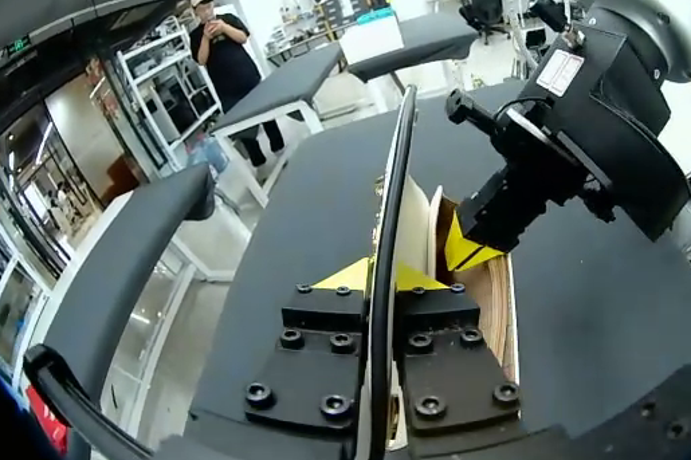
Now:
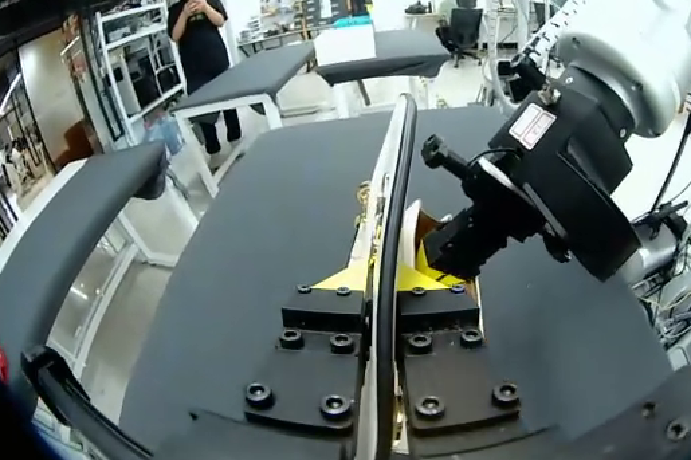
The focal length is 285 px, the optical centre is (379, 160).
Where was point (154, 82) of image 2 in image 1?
[189, 107]
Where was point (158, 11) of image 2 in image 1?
[180, 39]
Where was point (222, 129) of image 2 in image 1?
[264, 141]
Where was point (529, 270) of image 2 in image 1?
[579, 244]
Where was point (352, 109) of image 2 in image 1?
[390, 102]
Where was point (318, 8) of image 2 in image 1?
[339, 8]
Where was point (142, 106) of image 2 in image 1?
[181, 132]
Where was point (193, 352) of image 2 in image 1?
[254, 360]
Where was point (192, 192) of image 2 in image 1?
[243, 206]
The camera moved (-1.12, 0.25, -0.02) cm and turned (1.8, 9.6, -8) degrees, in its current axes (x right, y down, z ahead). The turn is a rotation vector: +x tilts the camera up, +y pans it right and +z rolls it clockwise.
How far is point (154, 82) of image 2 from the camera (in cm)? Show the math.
Same point in image 1: (189, 107)
Lens distortion: too large to triangulate
Depth by eye ~ 283.2 cm
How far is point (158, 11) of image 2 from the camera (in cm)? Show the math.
Same point in image 1: (180, 39)
Lens distortion: too large to triangulate
Depth by eye ~ 277.3 cm
